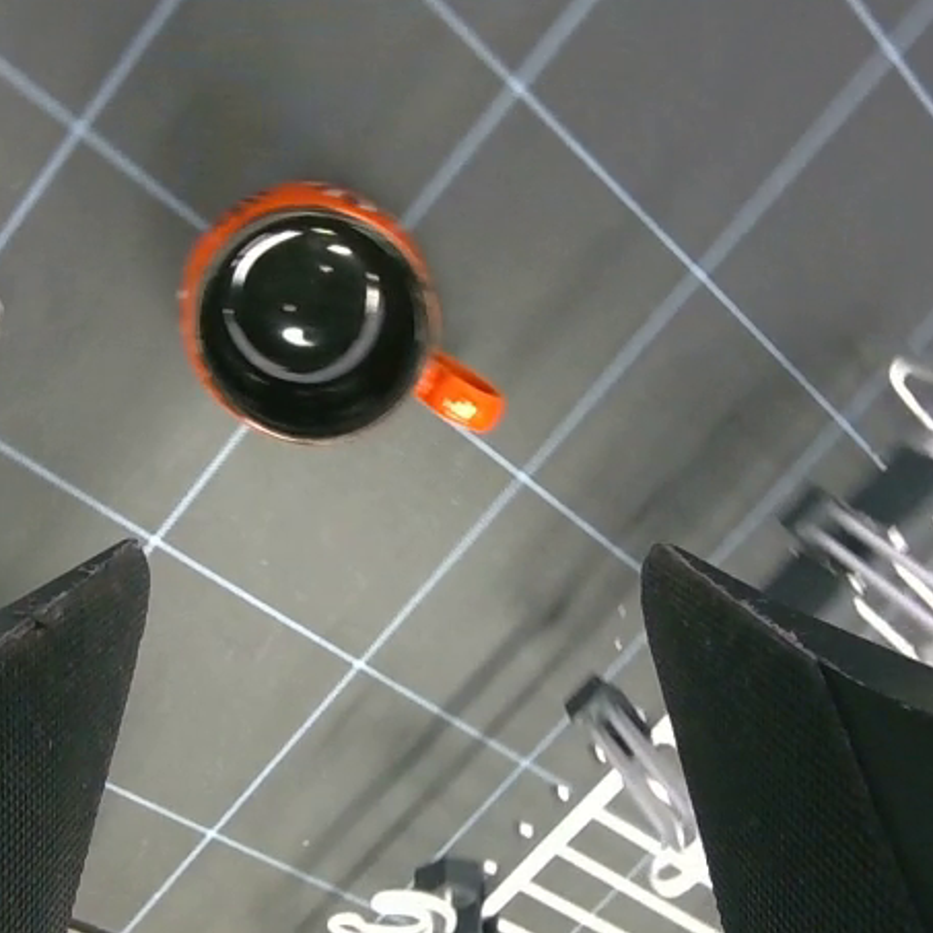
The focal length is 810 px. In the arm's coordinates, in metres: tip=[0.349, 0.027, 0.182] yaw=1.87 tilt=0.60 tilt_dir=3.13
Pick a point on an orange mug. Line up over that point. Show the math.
Orange mug: at (312, 314)
Going straight down, the gripper lands at: (318, 411)
Error right in the picture ≈ 0.001 m
Error up in the picture ≈ 0.028 m
Picture right, in the arm's axes = (cos(yaw), sin(yaw)) = (cos(1.87), sin(1.87)) = (-0.295, 0.956)
Picture up, in the arm's axes = (-sin(yaw), cos(yaw)) = (-0.956, -0.295)
Move = error right · picture right + error up · picture up = 0.001 · (-0.295, 0.956) + 0.028 · (-0.956, -0.295) = (-0.027, -0.007) m
Target = tip + move = (0.349, 0.027) + (-0.027, -0.007) = (0.322, 0.020) m
Length of the move = √((-0.027)² + (-0.007)²) = 0.028 m
Lined up before the move (within 0.02 m)? 0.028 ≥ 0.02, so no
